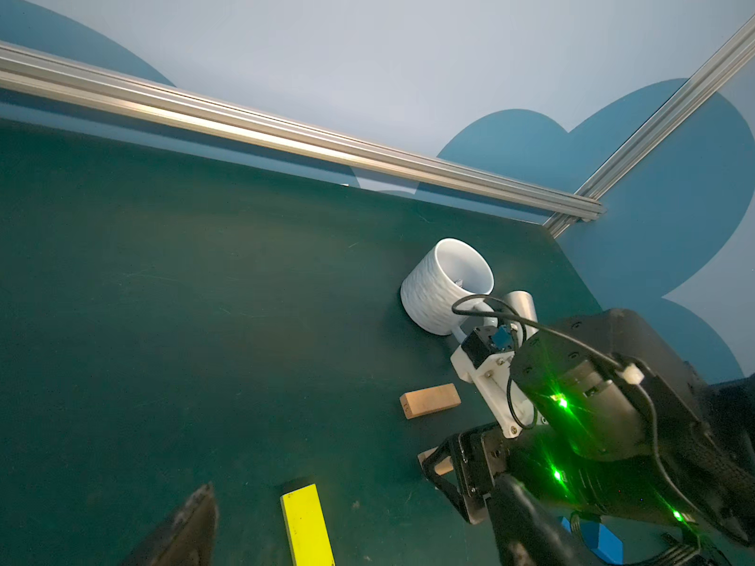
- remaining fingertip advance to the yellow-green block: 93 millimeters
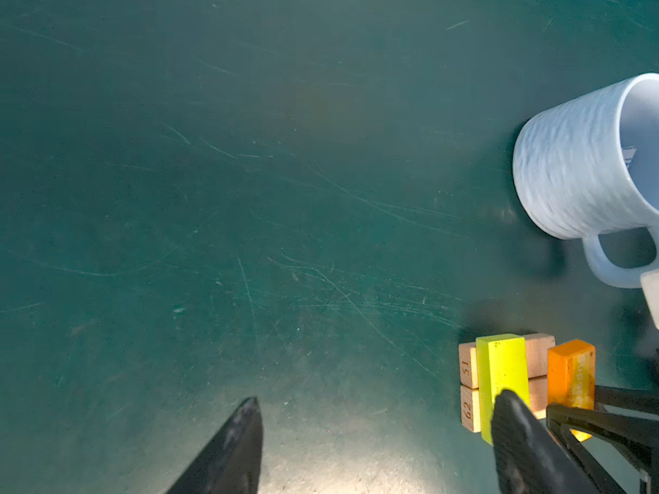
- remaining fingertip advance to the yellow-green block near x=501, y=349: 110 millimeters
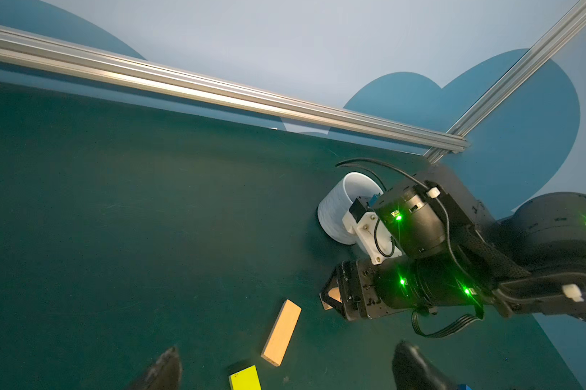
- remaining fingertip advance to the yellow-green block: 98 millimeters
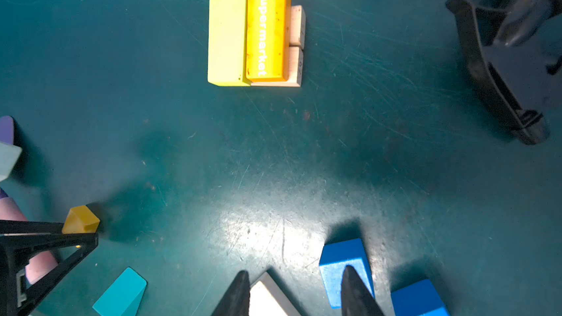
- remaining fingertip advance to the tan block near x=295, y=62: 114 millimeters
